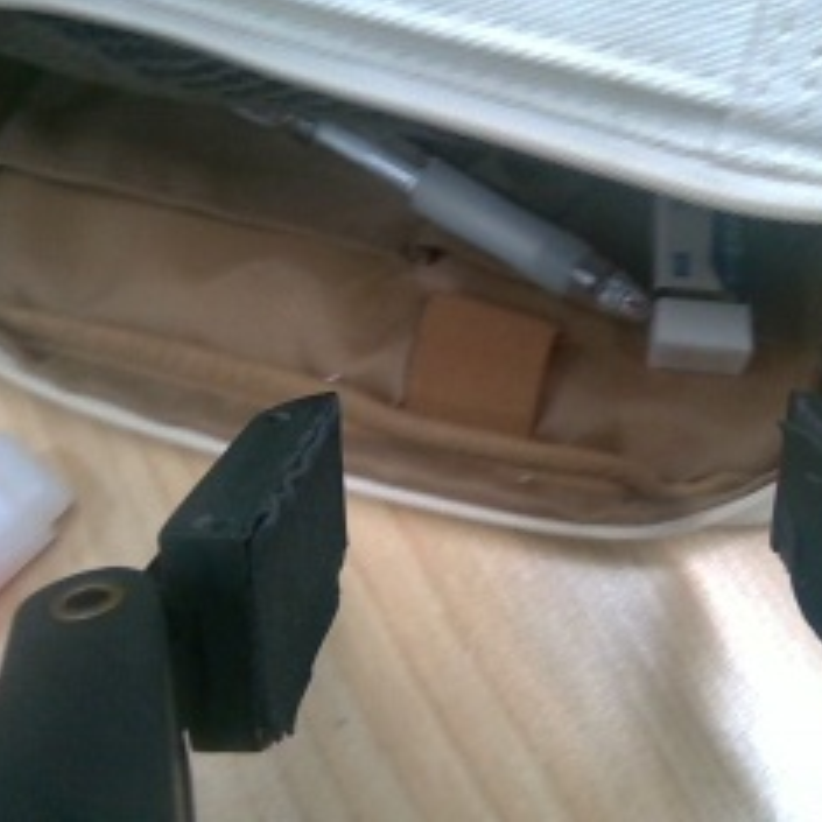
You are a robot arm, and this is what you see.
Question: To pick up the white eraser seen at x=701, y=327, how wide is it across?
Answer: Approximately 1.3cm.

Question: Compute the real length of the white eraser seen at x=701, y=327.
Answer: I'd put the white eraser seen at x=701, y=327 at 1.9cm.

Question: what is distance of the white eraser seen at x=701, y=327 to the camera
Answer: The white eraser seen at x=701, y=327 sits about 14.2cm away.

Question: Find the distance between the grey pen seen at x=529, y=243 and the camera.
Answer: Roughly 15.2cm.

